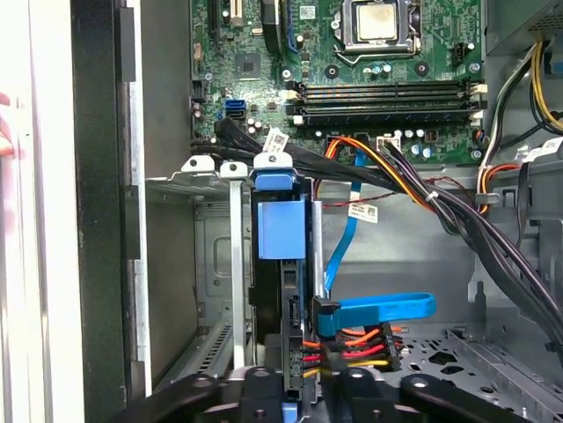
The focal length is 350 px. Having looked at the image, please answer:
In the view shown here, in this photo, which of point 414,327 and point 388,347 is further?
point 414,327

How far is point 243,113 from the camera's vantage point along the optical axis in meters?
0.29

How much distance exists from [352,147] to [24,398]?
384 millimetres

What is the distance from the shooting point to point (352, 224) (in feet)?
0.82

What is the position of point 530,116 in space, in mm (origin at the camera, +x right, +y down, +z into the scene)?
(215, -85, 295)

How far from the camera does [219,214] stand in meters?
0.31

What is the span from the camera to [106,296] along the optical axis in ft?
0.48

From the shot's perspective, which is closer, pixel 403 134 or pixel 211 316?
pixel 403 134

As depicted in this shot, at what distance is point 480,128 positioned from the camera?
29.1 cm

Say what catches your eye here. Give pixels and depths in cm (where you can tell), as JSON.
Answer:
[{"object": "metal drive cage", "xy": [208, 176], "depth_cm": 17.1}, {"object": "blue flat cable", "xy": [386, 308]}, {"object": "disk", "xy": [281, 226], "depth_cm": 15.9}]

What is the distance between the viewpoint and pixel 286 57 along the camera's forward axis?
29.7cm

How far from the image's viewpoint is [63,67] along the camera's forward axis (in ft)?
1.07

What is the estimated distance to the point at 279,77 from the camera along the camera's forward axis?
0.976ft

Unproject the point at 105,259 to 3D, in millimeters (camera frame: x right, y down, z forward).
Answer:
(-73, 18, 145)

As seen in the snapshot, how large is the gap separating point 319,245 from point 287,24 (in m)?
0.20

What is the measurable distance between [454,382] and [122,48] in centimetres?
26.9

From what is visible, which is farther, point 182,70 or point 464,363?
point 182,70

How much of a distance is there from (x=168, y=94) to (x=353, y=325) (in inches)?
7.54
